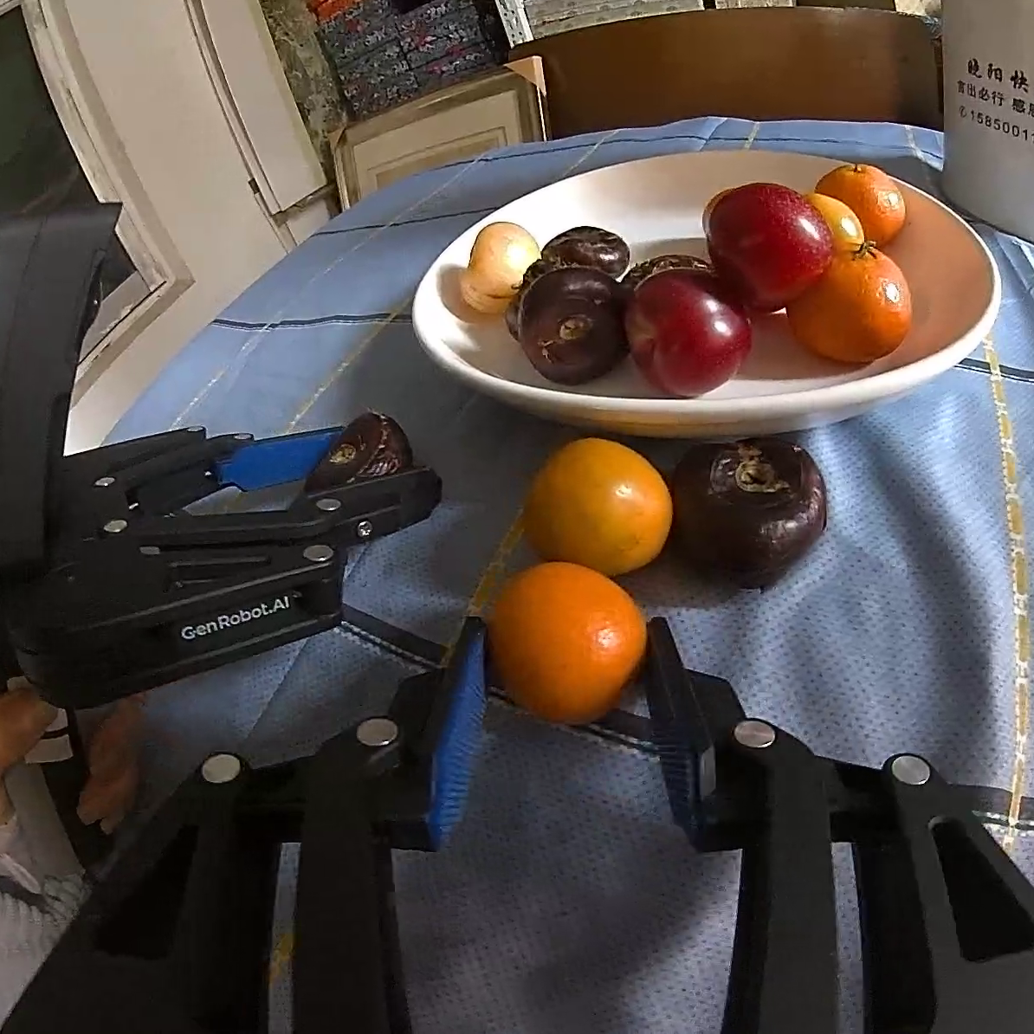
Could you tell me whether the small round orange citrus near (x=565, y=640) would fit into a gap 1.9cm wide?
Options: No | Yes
No
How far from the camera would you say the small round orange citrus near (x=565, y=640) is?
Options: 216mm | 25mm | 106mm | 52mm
106mm
